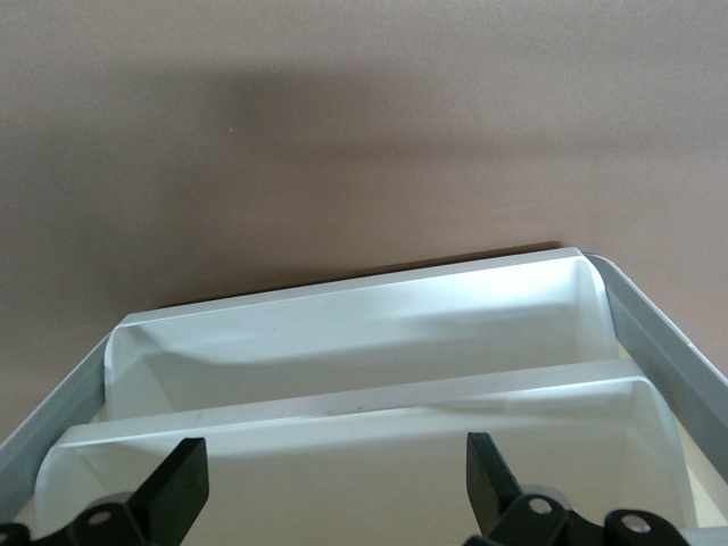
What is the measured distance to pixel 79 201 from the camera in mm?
229

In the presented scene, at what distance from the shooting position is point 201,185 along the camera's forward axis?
0.732 ft

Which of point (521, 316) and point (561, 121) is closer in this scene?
point (561, 121)

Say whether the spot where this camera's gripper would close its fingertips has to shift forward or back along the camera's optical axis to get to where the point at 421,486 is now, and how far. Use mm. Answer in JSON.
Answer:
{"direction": "forward", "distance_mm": 25}

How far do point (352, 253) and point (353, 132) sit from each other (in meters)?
0.064

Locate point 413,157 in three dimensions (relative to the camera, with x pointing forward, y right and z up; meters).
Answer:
(0.212, 0.022, 0.058)

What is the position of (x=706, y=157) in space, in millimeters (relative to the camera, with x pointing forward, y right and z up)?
(207, 161, 57)

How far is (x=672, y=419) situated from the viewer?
15.8cm

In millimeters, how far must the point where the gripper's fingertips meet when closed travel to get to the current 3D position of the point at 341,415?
15

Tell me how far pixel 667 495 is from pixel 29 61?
31.7 cm

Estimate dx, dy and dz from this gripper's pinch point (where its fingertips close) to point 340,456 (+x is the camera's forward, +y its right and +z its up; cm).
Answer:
(2.2, -0.1, -1.3)

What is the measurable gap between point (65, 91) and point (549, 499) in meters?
0.250

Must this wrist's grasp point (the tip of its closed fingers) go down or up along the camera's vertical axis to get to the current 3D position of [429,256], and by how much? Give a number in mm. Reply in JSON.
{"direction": "up", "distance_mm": 74}

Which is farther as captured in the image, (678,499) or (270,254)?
(270,254)

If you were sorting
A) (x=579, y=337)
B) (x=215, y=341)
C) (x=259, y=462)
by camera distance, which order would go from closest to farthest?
(x=259, y=462), (x=579, y=337), (x=215, y=341)

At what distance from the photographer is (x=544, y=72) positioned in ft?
0.629

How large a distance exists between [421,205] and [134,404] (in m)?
0.187

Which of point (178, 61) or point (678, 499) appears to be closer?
point (678, 499)

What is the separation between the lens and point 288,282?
0.821 feet

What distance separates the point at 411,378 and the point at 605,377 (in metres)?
0.106

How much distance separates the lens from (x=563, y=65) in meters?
0.190

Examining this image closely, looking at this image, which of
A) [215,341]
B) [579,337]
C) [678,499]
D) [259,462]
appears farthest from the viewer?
[215,341]

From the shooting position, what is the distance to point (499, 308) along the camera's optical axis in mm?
226

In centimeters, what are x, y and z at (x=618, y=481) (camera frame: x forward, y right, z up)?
(18.1, 10.4, -8.5)

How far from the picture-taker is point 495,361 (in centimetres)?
23.8

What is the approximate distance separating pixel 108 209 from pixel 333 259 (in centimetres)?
12.2

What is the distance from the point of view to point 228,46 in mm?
191
